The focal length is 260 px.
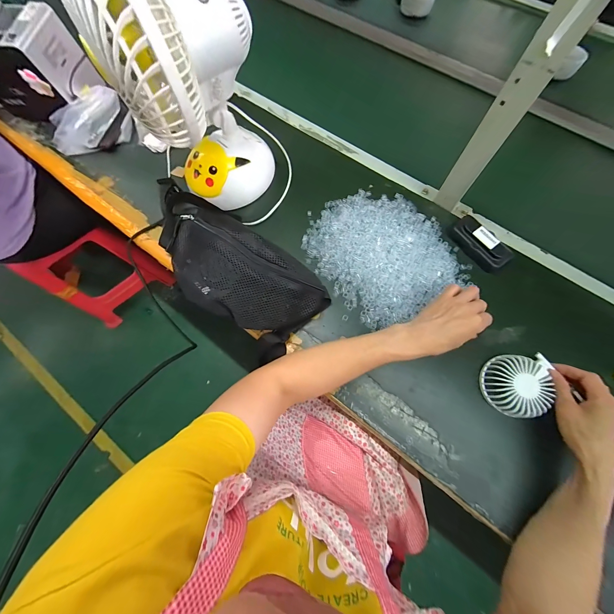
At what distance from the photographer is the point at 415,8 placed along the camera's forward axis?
0.723m

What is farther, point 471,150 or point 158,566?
point 471,150

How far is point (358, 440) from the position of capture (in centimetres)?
42.0

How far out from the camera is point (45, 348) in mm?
1196

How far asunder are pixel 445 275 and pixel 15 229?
1.016 m

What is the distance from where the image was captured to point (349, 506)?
397mm

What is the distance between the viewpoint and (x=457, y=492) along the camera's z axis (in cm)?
37.1

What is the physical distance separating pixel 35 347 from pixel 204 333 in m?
0.752

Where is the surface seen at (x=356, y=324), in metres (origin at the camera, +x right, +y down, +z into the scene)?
(0.083, 0.029, 0.437)

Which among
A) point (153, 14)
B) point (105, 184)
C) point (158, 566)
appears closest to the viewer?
point (158, 566)

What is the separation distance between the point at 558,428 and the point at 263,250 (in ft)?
1.622

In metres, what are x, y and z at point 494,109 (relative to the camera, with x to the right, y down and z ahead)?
(0.245, -0.258, 0.343)

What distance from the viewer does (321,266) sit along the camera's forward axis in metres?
0.467

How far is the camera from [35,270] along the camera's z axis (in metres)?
0.835

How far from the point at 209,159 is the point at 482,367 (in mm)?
576

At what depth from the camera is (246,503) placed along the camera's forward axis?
0.818ft

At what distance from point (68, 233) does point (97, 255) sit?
0.445 m

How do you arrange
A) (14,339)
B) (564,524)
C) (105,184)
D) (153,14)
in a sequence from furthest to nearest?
(14,339) → (105,184) → (564,524) → (153,14)

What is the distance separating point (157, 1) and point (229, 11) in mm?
109

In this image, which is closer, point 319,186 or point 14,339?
point 319,186

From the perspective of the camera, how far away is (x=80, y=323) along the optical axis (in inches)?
47.28

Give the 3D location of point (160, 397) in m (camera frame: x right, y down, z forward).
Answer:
(-0.632, 0.389, 1.135)

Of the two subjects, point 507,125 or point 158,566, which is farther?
point 507,125
